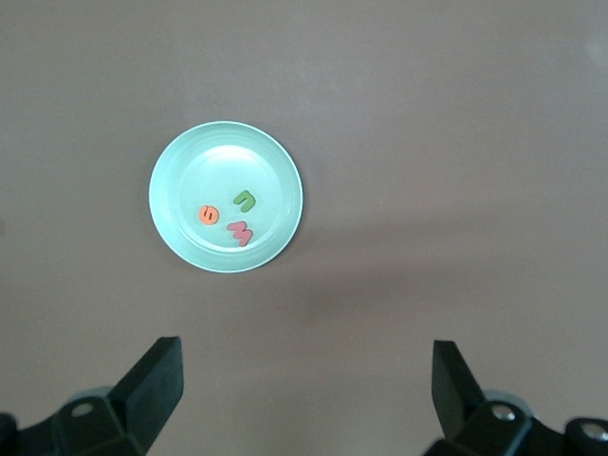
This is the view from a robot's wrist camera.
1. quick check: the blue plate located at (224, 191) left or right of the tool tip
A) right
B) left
B)
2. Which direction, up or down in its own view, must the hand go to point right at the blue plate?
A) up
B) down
A)
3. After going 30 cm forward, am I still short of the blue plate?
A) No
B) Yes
B)
